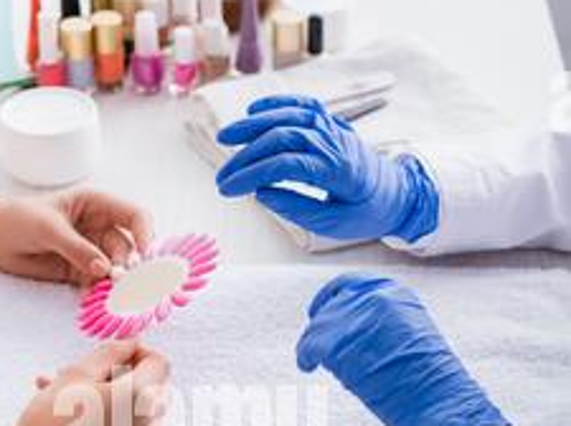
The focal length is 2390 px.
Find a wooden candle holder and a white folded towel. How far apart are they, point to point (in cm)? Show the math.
Wooden candle holder: at (237, 3), depth ≈ 250.3 cm
White folded towel: at (338, 79), depth ≈ 237.3 cm
Difference in the image plane ≈ 14.1 cm
Depth difference = 250.3 - 237.3 = 13.0 cm
Straight-line distance = √(difference in the image plane² + depth difference²) = √(14.1² + 13.0²) = 19.2 cm
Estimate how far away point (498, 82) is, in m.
2.42
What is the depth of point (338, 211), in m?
2.13
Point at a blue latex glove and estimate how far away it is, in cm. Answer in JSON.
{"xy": [328, 171], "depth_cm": 208.8}
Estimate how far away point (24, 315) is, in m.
2.12
